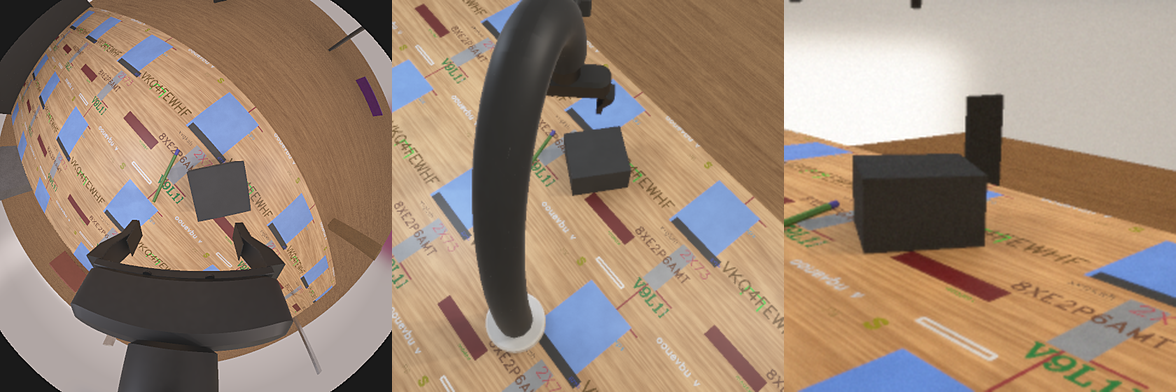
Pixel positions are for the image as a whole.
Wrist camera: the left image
Query: left or right of the jaws: the pencil
Result: Left, judging by the image.
